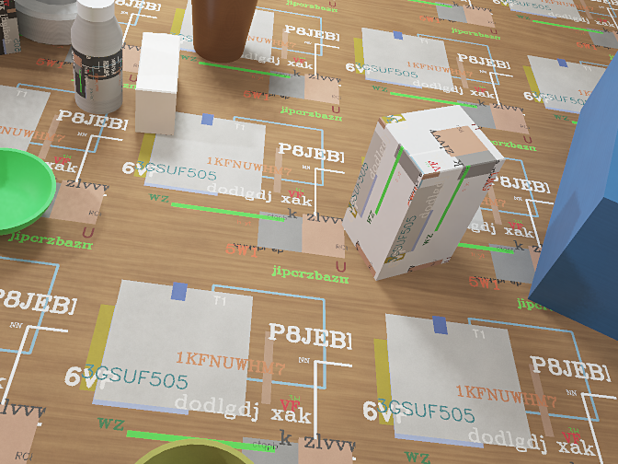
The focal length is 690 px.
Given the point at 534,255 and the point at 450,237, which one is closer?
the point at 450,237

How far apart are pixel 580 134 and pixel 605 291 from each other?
0.714 feet

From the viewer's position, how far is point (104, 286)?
493 millimetres

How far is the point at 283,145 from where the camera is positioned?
63.5 cm

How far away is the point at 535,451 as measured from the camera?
1.566ft

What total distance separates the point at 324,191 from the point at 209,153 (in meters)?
0.108

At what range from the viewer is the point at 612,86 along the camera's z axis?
646 mm

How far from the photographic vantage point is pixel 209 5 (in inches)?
25.43

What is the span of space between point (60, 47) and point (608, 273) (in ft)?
1.749

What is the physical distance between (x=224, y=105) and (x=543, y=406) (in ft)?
1.255

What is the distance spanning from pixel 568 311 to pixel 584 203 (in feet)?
0.295

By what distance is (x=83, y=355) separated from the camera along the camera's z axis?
1.490 feet

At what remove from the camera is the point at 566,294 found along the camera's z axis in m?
0.549

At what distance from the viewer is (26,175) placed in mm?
533

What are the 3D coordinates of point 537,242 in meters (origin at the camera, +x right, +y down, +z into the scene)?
(0.200, 0.009, 0.615)

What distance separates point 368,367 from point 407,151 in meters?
0.155

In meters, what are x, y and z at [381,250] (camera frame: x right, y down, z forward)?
(0.055, 0.014, 0.531)

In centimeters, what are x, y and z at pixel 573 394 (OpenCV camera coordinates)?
(19.4, 11.9, 51.5)

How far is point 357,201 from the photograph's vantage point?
1.803 ft
